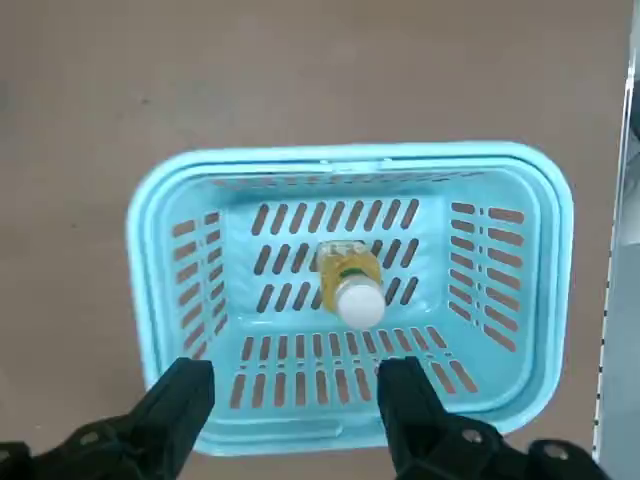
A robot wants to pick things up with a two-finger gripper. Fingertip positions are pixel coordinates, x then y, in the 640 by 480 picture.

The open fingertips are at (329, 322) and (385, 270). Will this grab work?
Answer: Yes

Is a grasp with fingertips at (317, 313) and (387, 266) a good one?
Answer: Yes

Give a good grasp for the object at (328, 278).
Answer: [[305, 293], [402, 289]]

